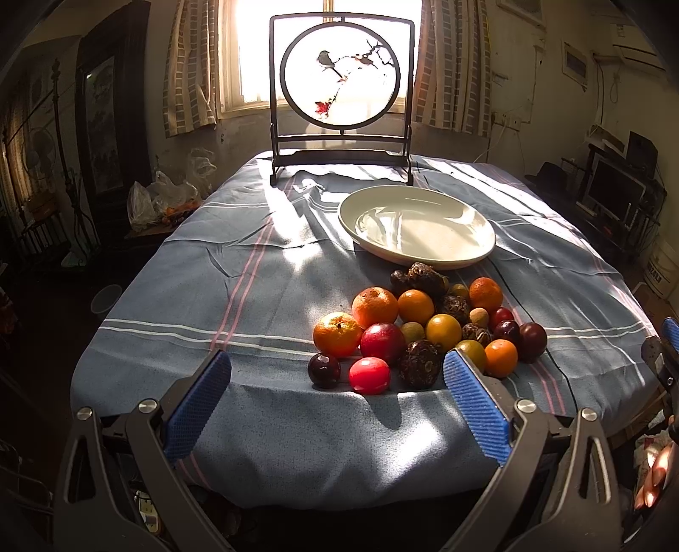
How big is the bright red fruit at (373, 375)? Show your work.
Actual size ≈ 3.3 cm
Endpoints: (348, 375), (390, 375)
Apparent size = 390 - 348 = 42 px
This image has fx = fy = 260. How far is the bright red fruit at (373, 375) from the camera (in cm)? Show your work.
Depth = focal length × actual size / apparent size = 260 × 3.3 / 42 = 20.4 cm
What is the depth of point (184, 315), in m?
0.265
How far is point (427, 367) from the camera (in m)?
0.199
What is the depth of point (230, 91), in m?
1.068
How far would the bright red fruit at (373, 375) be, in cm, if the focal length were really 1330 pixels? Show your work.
Depth = focal length × actual size / apparent size = 1330 × 3.3 / 42 = 104.5 cm
